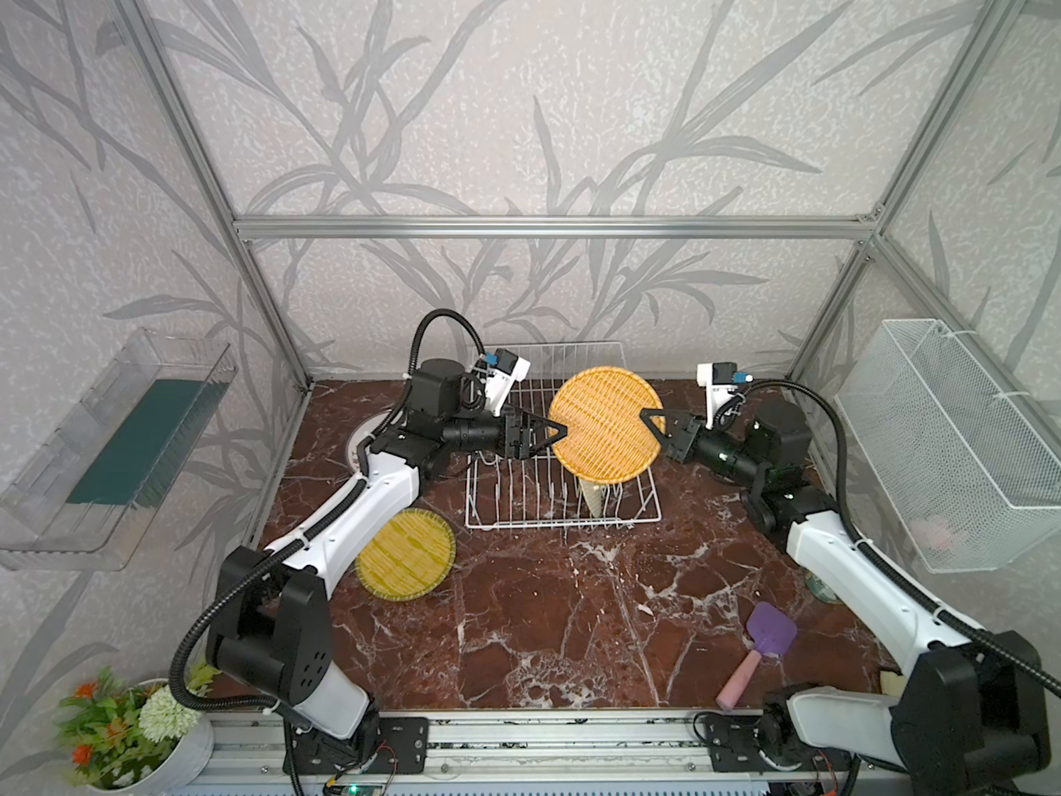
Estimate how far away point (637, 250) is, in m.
1.031
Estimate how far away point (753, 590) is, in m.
0.909
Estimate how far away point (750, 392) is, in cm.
68.7
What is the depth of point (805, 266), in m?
1.058
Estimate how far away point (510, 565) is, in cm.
93.8
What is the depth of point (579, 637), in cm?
85.9
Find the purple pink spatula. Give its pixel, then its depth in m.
(769, 630), 0.856 m
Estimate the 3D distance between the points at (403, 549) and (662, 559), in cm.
47.6
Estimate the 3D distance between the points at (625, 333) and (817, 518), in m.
0.696
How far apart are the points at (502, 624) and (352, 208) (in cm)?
79.2
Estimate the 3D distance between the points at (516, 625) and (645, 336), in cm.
69.5
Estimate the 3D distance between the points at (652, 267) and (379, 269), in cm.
55.9
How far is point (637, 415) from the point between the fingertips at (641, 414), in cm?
0.6
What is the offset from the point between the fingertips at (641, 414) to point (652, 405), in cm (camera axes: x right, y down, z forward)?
1.5, -1.3, -0.7
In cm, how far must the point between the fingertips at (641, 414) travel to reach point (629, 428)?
2.8
